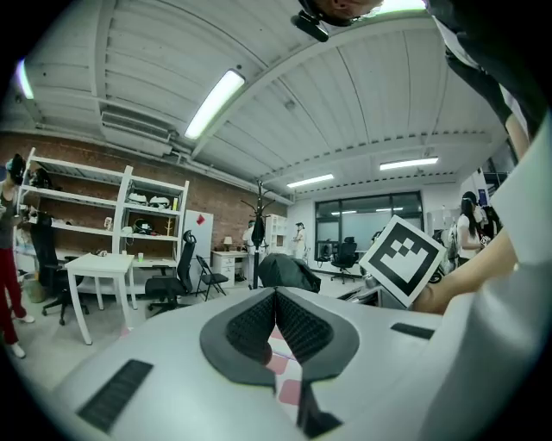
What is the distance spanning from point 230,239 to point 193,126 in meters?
2.489

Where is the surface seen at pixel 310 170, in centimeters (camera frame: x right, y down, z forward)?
(93.0, -136.8, 329.1)

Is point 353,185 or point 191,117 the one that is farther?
point 353,185

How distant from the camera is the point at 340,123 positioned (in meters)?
1.642

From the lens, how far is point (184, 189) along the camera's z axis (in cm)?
192.0

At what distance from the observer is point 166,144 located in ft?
5.537

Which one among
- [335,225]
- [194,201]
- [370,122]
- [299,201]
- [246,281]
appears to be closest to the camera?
[370,122]

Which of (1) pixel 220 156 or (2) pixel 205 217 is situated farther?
(1) pixel 220 156

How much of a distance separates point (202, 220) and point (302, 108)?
8.010ft

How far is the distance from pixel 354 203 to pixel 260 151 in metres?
3.625

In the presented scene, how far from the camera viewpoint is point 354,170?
2980 mm

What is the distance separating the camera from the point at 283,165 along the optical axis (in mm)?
3092

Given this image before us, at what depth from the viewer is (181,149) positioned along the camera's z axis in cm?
202.4

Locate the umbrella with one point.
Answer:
[289, 270]

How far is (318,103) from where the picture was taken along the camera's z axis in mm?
1359

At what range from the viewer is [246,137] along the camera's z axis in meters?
2.131

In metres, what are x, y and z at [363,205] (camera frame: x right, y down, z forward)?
(3.053, -0.573, 3.994)

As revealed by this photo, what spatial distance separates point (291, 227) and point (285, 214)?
617 mm
